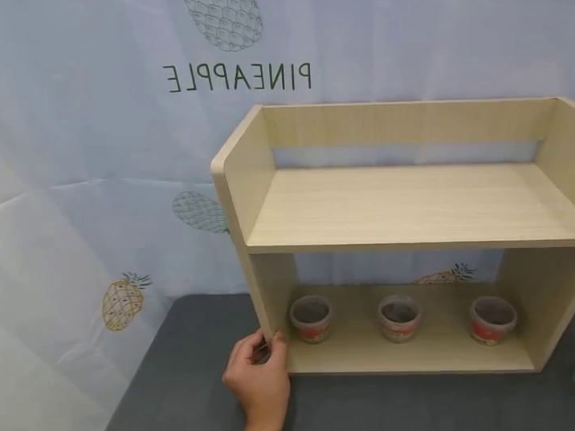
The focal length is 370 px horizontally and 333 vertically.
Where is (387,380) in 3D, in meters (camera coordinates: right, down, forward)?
(0.154, 0.287, 0.548)

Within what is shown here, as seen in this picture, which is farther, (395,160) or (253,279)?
(395,160)

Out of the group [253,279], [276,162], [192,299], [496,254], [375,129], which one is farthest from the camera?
[192,299]

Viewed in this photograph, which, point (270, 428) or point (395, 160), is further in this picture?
point (395, 160)

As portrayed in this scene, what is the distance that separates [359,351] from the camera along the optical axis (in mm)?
584

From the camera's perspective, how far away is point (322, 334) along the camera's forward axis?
58.9cm

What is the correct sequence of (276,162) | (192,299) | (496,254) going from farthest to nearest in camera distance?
1. (192,299)
2. (496,254)
3. (276,162)

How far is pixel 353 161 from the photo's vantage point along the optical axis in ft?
1.79

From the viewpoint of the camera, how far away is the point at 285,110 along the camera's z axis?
1.636 ft

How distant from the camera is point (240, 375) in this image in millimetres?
473

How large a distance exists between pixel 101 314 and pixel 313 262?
15.33 inches

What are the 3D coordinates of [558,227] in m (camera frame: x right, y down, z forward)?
(0.287, 0.014, 0.351)

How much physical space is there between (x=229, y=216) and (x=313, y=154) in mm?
217

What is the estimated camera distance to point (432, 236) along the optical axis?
36.7 centimetres

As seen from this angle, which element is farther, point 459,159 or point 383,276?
point 383,276

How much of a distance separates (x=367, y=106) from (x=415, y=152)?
10.3 centimetres

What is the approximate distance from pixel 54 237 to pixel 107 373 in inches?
11.08

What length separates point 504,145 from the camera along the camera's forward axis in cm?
48.3

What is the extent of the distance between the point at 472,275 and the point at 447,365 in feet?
0.68

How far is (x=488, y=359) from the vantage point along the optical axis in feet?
1.73

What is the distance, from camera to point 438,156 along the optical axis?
20.39 inches

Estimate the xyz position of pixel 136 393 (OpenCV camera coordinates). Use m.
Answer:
(-0.223, 0.299, 0.593)

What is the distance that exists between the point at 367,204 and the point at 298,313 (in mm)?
252
